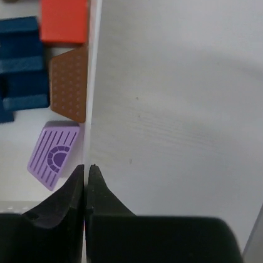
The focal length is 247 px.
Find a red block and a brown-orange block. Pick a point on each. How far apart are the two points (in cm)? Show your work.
Red block: pixel (63, 17), depth ≈ 15.1 cm
Brown-orange block: pixel (69, 81), depth ≈ 16.3 cm
Difference across the image ≈ 3.8 cm
Depth difference = 16.3 - 15.1 = 1.2 cm
Total distance = √(difference across the image² + depth difference²) = √(3.8² + 1.2²) = 4.0 cm
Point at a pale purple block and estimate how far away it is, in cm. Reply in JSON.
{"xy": [56, 154], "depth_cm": 19.1}
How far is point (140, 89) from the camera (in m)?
0.20
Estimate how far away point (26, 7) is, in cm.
17.7
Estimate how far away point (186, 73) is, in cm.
20.1
